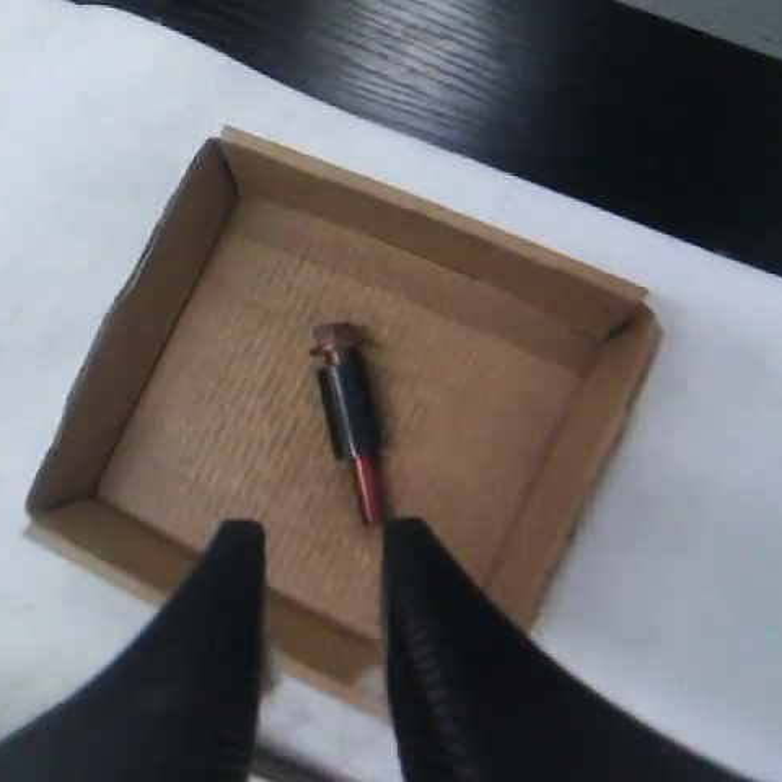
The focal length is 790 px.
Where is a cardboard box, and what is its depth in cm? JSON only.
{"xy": [512, 351], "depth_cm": 28.8}
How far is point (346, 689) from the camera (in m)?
0.247
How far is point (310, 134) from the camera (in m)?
0.305
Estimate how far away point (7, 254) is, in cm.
31.5
